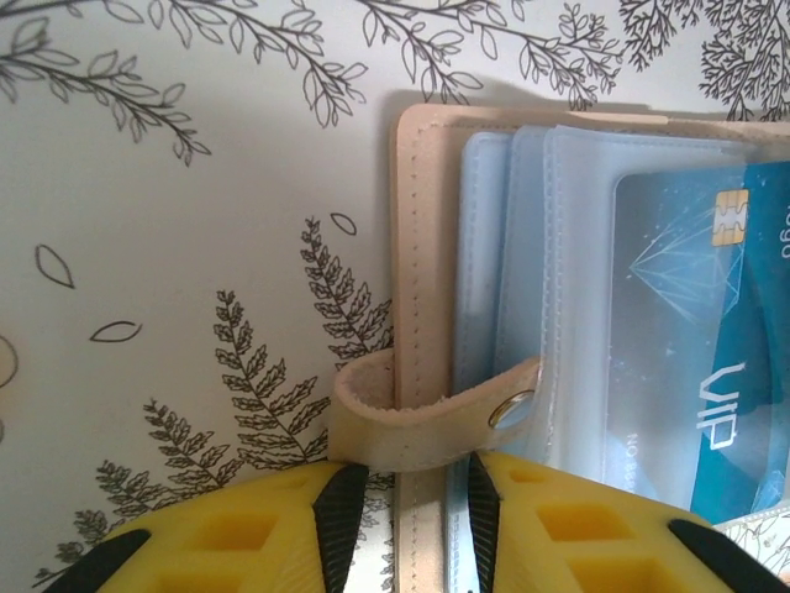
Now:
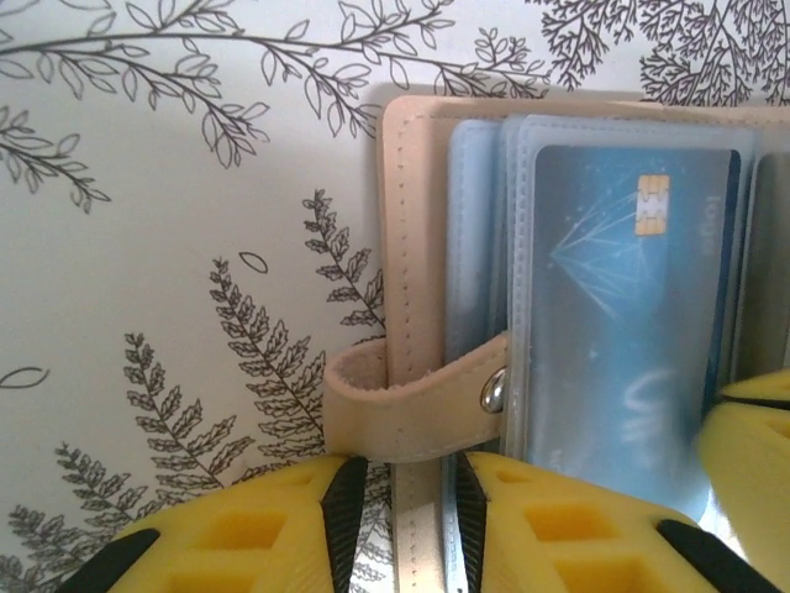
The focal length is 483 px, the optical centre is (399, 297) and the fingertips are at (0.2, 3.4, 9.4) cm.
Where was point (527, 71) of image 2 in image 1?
[603, 49]
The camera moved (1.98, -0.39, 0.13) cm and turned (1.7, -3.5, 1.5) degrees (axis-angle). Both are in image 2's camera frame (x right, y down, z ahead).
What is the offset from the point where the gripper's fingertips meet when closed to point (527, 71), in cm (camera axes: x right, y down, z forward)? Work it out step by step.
In image 1: (603, 49)
Lens distortion: small
With the camera's turn undone = (603, 49) rotated by (-1.7, 3.5, -1.5) degrees = (629, 55)
Disparity in x = 629 - 527 = 102 px
Pixels from centre = 629 - 399 = 230 px
Depth = (focal length × move right - pixels from centre × move ahead) / disparity = (483 × 1.98 - 230 × 0.13) / 102 = (956.34 - 29.9) / 102 = 926.44 / 102 = 9.1 cm
Right of the camera = (x - centre x) × depth / focal length = (527 - 399) × 9.1 / 483 = 2.4 cm
Down from the camera = (y - centre y) × depth / focal length = (71 - 297) × 9.1 / 483 = -4.3 cm
From the fingertips = (right, down, depth) - fingertips = (2.4, -4.3, 9.1) - (0.2, 3.4, 9.4) = (2.2, -7.7, -0.3) cm
If I closed now, would that point be between the fingertips? no
